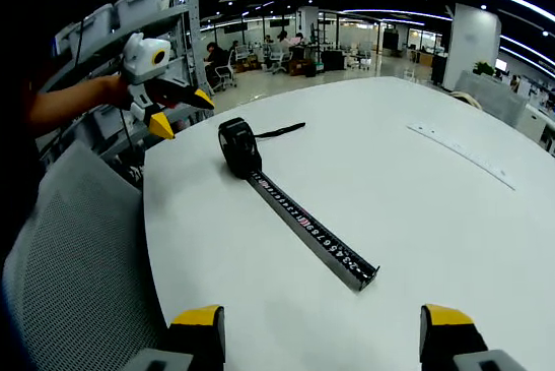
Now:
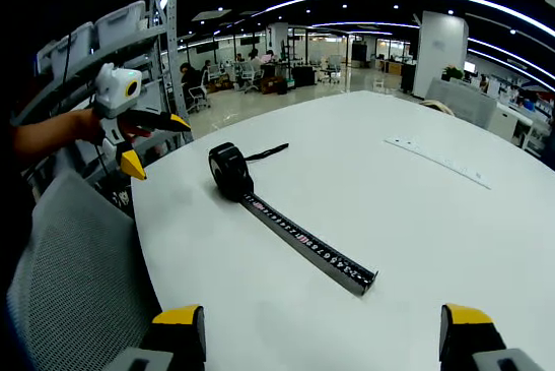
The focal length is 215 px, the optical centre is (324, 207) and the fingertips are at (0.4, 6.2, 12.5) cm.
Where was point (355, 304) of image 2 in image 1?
[353, 300]
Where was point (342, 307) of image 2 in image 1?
[340, 303]
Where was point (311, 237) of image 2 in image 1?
[313, 220]
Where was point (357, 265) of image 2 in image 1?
[358, 257]
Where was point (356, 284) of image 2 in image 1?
[354, 277]
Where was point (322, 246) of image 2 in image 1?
[323, 231]
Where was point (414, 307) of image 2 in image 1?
[410, 307]
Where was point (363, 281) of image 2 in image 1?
[362, 276]
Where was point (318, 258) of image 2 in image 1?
[317, 245]
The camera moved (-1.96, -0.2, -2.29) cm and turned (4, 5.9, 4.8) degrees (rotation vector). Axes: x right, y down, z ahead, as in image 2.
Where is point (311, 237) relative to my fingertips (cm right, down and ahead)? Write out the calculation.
Match in image 1: (313, 220)
Lens distortion: small
Without the rotation = (313, 220) rotated by (-4, -5.9, -4.8) degrees = (292, 237)
Disparity in x = 292 - 311 = -19 px
Pixels from centre = 292 - 324 = -32 px
Depth = (focal length · move right - pixels from centre · move ahead) / disparity = (215 · (-1.96) - (-32) · (-2.29)) / (-19) = (-421.4 - 73.28) / (-19) = -494.68 / (-19) = 26.0 cm
Right of the camera = (x - centre x) · depth / focal length = (311 - 324) · 26.0 / 215 = -1.6 cm
Down from the camera = (y - centre y) · depth / focal length = (237 - 207) · 26.0 / 215 = 3.6 cm
Offset = (right, down, depth) - fingertips = (-1.6, 3.6, 26.0) - (0.4, 6.2, 12.5) = (-2.0, -2.6, 13.5) cm
If I closed now, would that point be between the fingertips? no
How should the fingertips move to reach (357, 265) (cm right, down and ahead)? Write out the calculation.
Match in image 1: (358, 257)
Lens distortion: small
Without the rotation = (358, 257) rotated by (-4, -5.9, -4.8) degrees = (341, 270)
Disparity in x = 341 - 357 = -16 px
Pixels from centre = 341 - 324 = 17 px
Depth = (focal length · move right - pixels from centre · move ahead) / disparity = (215 · (-1.96) - 17 · (-2.29)) / (-16) = (-421.4 - (-38.93)) / (-16) = -382.47 / (-16) = 23.9 cm
Right of the camera ≈ 3.8 cm
Down from the camera ≈ 6.7 cm
Offset = (right, down, depth) - fingertips = (3.8, 6.7, 23.9) - (0.4, 6.2, 12.5) = (3.4, 0.5, 11.4) cm
If I closed now, would that point be between the fingertips? no
